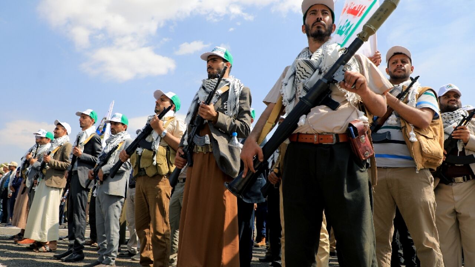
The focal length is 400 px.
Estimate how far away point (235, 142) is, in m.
4.246
